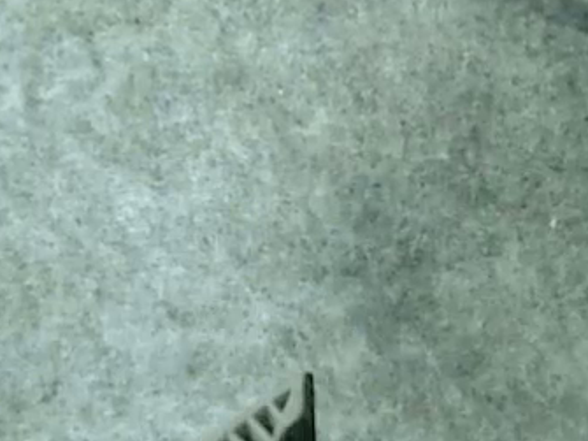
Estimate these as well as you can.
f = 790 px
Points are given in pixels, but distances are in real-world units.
The distance of pixel column 57, row 28 from pixel column 258, row 34 is about 3.6 cm.
The camera is separated from pixel column 453, row 376 by 15.4 cm.
Between pixel column 453, row 376 and pixel column 216, row 236, the distance is 5.4 cm.
In camera coordinates, pixel column 57, row 28 has a depth of 15.5 cm.
